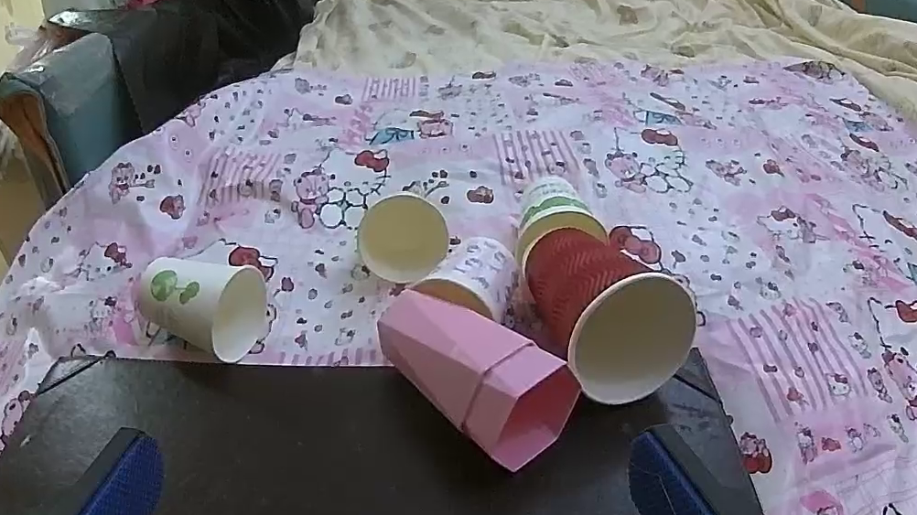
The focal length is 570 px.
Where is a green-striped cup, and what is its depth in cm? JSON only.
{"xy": [552, 208], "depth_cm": 41.6}
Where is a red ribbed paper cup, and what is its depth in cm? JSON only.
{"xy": [602, 303], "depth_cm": 29.6}
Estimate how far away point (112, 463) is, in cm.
9.1
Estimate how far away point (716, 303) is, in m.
0.38
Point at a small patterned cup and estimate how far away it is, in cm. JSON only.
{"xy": [466, 275], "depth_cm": 35.9}
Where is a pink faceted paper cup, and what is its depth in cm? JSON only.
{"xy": [478, 385], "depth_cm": 28.6}
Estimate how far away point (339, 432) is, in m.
0.34
